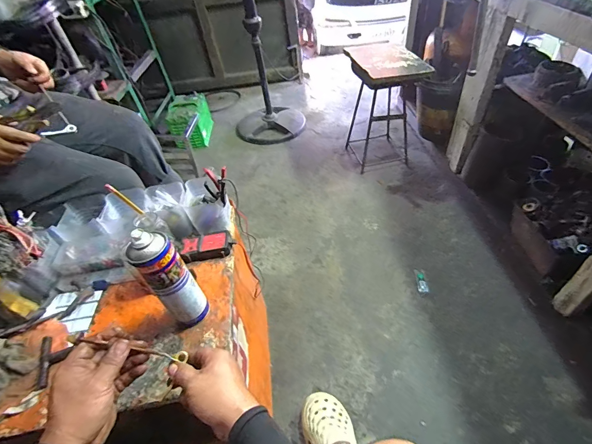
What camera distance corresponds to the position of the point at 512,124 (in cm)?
148.7

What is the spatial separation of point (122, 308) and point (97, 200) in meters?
0.301

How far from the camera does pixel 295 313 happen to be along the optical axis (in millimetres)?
1149

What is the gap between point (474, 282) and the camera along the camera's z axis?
114.9 centimetres

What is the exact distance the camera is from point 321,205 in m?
1.539

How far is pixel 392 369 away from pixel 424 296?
293 mm

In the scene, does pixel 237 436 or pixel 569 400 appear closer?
pixel 237 436

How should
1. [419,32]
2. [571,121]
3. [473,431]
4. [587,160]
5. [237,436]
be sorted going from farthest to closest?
[419,32]
[587,160]
[571,121]
[473,431]
[237,436]

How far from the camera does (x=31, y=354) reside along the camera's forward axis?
63.9 cm

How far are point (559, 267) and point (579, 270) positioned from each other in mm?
63

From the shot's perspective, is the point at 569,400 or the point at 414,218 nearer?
the point at 569,400

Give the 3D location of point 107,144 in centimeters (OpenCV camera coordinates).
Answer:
(-54.6, -22.8, 104.1)

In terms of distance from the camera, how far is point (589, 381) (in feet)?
2.741

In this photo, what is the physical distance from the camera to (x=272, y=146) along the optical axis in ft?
6.374

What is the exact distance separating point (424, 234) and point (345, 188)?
0.440 metres

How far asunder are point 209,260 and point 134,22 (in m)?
1.947

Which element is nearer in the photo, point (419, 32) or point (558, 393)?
point (558, 393)

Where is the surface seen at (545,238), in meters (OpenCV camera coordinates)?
(0.799, 0.054, 0.979)

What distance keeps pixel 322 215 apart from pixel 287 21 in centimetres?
149.7

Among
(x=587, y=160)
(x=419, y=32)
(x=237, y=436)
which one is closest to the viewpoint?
(x=237, y=436)

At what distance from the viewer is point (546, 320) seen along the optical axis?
98.7cm

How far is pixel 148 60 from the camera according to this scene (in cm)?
216.0

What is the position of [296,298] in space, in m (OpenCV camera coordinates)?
(0.006, 0.273, 1.190)
